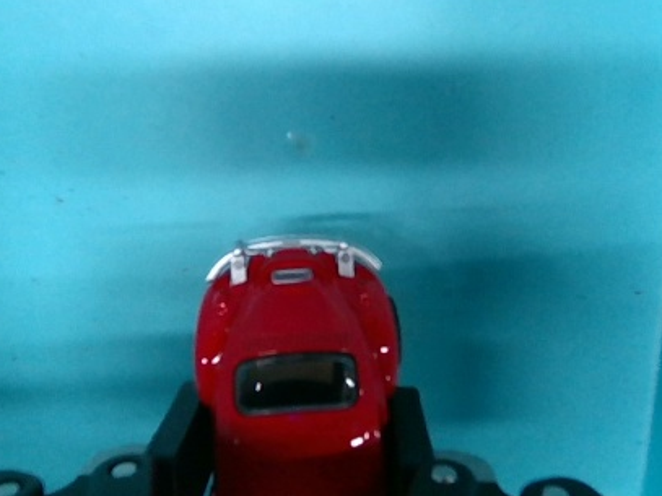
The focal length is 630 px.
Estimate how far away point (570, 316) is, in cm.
20.0
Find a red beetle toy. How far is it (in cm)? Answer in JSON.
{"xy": [296, 324], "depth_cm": 13.1}
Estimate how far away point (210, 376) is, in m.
0.137
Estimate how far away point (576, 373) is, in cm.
20.6
